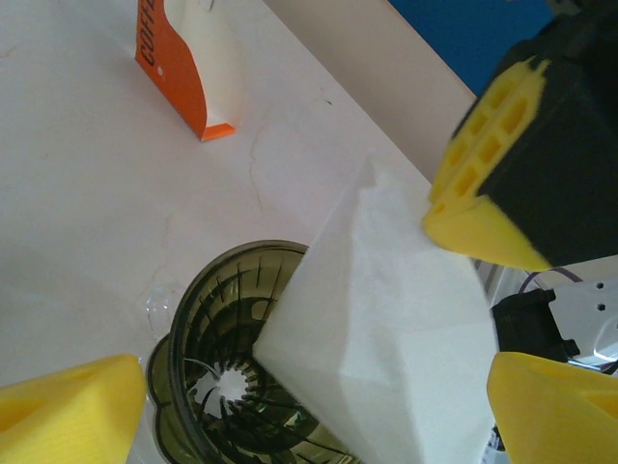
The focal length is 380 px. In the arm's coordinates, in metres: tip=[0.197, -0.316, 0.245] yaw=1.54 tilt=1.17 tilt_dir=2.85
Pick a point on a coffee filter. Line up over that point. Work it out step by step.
Coffee filter: at (386, 320)
Going straight down, the gripper lands at: (178, 442)
Error right in the picture ≈ 0.035 m
Error up in the picture ≈ 0.026 m
Picture right, in the arm's axes = (cos(yaw), sin(yaw)) = (cos(1.54), sin(1.54)) = (0.031, 1.000)
Picture up, in the arm's axes = (-sin(yaw), cos(yaw)) = (-1.000, 0.031)
Move = error right · picture right + error up · picture up = 0.035 · (0.031, 1.000) + 0.026 · (-1.000, 0.031) = (-0.025, 0.036) m
New position = tip + move = (0.197, -0.316) + (-0.025, 0.036) = (0.172, -0.280) m
Length of the move = √((-0.025)² + 0.036²) = 0.044 m
Already lined up (within 0.02 m)? 0.044 ≥ 0.02, so no
